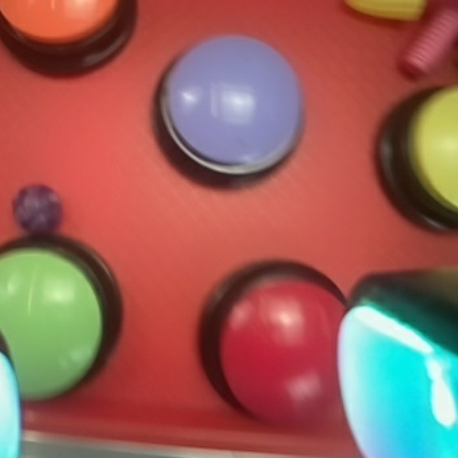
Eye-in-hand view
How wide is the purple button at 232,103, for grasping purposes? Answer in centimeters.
Around 7.5 cm, I'd say.
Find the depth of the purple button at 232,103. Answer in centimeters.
Close to 22.5 cm.
